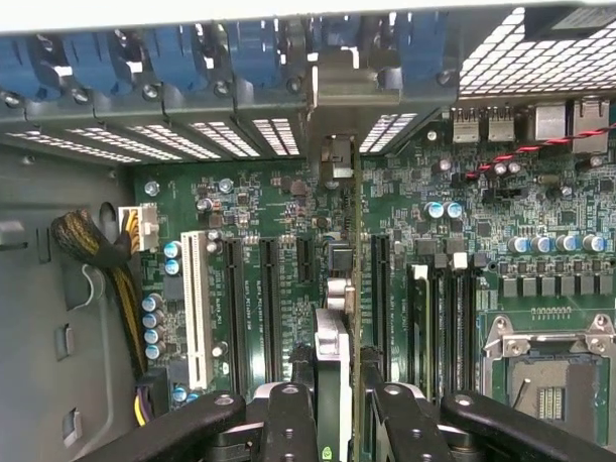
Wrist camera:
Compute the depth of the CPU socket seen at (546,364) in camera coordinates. 0.220 meters
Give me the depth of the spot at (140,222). 0.201 meters
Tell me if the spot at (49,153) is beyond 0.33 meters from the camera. Nope
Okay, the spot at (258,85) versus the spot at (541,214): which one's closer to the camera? The spot at (258,85)
